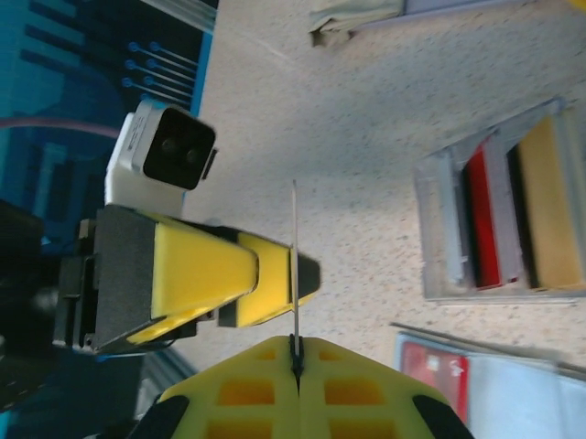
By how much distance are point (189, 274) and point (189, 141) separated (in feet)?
0.33

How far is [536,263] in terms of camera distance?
7.37 inches

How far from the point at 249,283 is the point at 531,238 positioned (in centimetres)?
15.5

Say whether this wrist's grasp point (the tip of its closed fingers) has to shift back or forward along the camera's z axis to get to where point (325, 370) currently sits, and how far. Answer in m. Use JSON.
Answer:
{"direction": "back", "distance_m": 0.021}

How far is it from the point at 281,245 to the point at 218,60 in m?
0.61

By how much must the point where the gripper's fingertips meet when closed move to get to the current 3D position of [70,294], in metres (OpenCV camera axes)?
(-0.101, -0.002, 0.066)

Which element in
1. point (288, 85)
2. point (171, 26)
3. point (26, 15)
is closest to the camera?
point (288, 85)

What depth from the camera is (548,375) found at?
219 millimetres

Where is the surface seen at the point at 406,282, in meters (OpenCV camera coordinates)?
(0.097, 0.051, 0.308)

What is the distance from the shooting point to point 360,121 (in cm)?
37.8

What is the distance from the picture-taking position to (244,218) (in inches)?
21.01

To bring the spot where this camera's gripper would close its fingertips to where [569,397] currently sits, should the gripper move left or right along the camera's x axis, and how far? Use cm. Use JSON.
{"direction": "right", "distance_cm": 15.9}

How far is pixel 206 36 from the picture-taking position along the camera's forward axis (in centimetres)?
78.6

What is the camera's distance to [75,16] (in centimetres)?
65.5

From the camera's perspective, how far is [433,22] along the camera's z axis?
1.066ft

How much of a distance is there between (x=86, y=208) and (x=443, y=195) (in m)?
0.68

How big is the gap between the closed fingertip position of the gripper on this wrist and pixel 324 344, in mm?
12

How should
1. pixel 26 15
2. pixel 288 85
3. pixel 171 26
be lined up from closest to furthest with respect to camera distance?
pixel 288 85
pixel 26 15
pixel 171 26

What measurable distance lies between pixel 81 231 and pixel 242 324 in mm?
98

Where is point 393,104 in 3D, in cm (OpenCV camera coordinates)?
(9.6, -11.5, 34.8)

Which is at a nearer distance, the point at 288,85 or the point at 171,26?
the point at 288,85

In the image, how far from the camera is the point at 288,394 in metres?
0.06

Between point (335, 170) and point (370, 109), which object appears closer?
point (370, 109)

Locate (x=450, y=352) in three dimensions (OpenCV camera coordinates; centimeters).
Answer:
(11.4, 9.5, 26.2)

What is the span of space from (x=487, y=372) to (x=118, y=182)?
266 mm

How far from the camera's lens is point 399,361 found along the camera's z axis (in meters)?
0.30

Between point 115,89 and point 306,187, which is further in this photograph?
point 115,89
